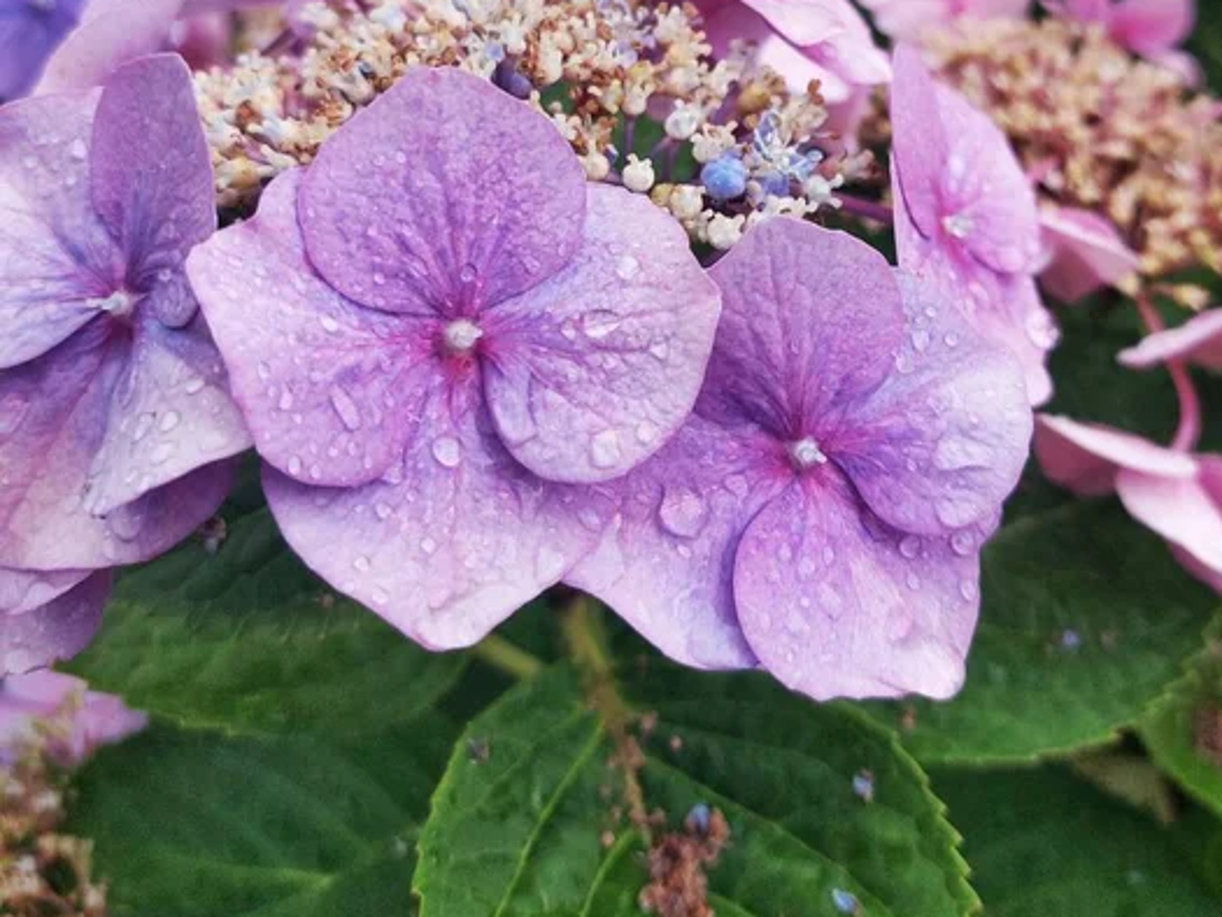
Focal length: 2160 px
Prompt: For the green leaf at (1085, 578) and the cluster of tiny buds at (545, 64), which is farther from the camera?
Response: The green leaf

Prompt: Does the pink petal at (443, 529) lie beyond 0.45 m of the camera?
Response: No

